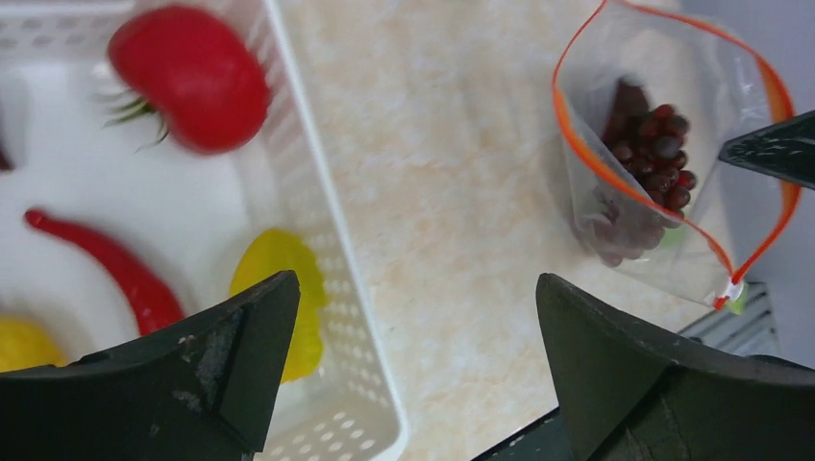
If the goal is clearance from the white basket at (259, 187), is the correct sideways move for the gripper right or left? Right
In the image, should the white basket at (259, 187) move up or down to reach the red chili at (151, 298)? Down
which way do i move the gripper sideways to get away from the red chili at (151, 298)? Right
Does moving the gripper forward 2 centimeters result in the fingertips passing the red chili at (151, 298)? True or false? False
